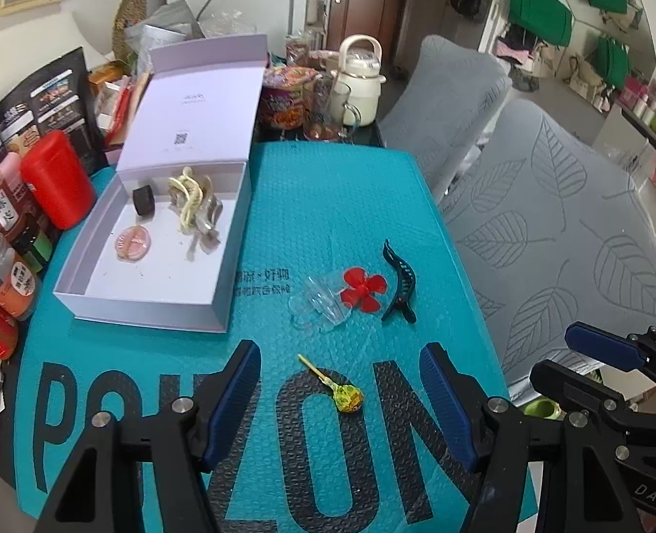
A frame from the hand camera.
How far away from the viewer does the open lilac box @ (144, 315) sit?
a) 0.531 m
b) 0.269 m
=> b
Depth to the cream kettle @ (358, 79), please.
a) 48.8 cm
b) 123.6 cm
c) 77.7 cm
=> a
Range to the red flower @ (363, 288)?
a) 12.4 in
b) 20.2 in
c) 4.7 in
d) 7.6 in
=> a
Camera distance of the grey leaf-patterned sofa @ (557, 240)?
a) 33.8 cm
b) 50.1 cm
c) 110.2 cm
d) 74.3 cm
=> a
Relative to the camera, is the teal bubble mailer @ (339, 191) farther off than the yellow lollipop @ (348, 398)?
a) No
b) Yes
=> b
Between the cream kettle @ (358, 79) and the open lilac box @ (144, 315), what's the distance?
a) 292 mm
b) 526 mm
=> b
